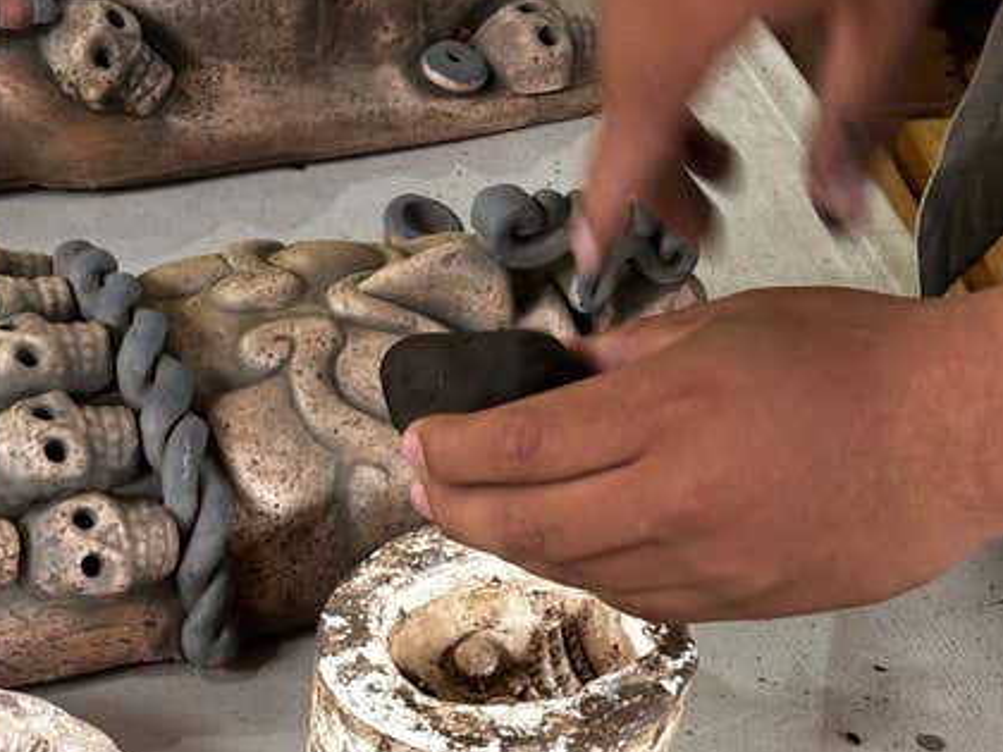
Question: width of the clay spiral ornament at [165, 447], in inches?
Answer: To grasp the clay spiral ornament at [165, 447], the gripper must open about 0.7 inches.

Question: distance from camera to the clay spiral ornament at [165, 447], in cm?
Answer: The camera is separated from the clay spiral ornament at [165, 447] by 101.8 centimeters.

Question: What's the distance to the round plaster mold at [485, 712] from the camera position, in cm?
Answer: The round plaster mold at [485, 712] sits 96.5 centimeters from the camera.

